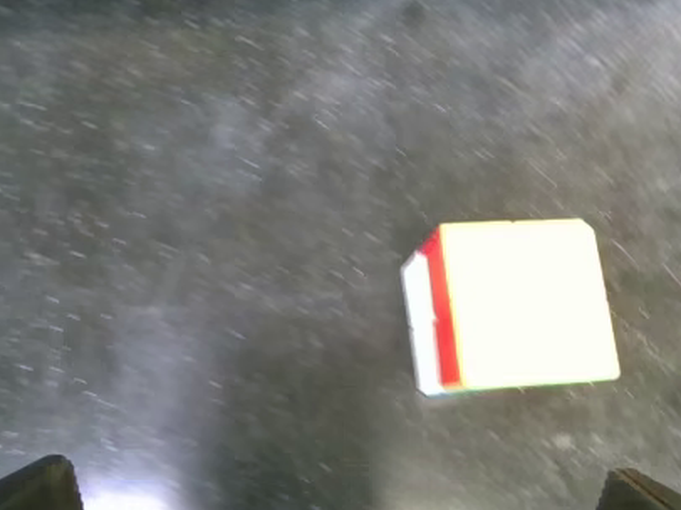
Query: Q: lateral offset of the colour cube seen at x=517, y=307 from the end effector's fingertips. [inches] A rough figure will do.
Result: It's 2in to the right.
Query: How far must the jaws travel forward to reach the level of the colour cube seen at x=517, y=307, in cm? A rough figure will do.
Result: Roughly 8cm.
